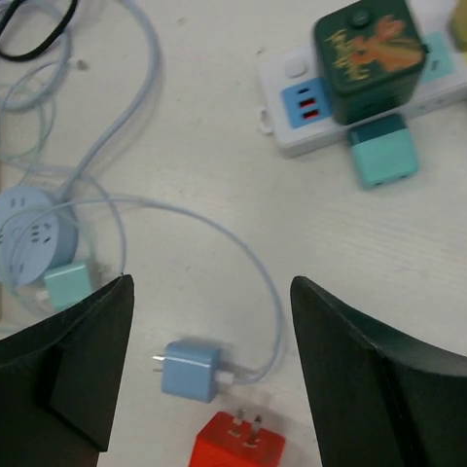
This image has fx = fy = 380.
Which of the two gets the smaller horizontal pixel coordinate, the white power strip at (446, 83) or the dark green cube plug?
the dark green cube plug

Where, right or left, would the dark green cube plug be in a left-right mirrored copy of the picture?
left

Of left or right, which half of the picture lacks the white power strip?
left

